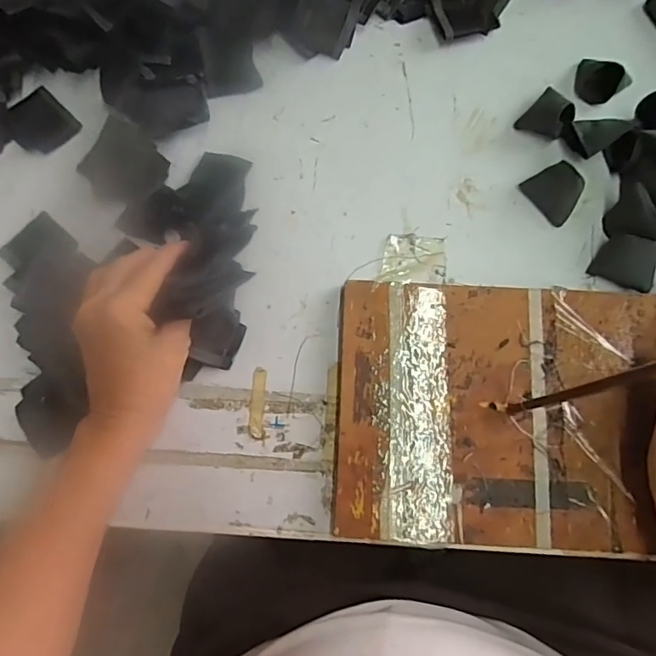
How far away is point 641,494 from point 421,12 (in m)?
0.410

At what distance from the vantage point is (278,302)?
375mm

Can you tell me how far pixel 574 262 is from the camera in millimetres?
381

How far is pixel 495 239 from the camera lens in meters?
0.387

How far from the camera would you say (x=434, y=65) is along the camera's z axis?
16.55 inches

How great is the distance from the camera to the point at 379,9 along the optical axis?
0.425 meters

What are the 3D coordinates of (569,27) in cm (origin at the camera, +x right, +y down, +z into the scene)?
(20.9, -26.0, 43.2)

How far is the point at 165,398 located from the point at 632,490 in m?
0.310

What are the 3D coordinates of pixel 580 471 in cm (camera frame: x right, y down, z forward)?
(17.0, 9.6, 33.5)

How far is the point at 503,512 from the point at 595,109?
0.326 metres

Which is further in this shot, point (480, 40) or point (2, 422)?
point (480, 40)

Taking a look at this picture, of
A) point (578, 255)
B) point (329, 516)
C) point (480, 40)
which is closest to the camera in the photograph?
point (329, 516)

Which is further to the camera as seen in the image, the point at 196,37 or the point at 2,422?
the point at 196,37

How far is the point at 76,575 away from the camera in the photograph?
287 millimetres

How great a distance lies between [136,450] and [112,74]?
0.948 ft

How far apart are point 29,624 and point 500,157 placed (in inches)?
17.34

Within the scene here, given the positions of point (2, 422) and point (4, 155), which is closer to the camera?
point (2, 422)

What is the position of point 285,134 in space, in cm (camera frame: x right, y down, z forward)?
(-3.5, -15.7, 40.6)

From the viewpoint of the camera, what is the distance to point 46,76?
0.422 meters

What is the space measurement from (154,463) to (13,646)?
0.120 metres

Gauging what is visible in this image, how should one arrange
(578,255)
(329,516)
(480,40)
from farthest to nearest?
(480,40) > (578,255) > (329,516)

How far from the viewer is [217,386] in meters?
0.361

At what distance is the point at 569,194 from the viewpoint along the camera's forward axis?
0.377m
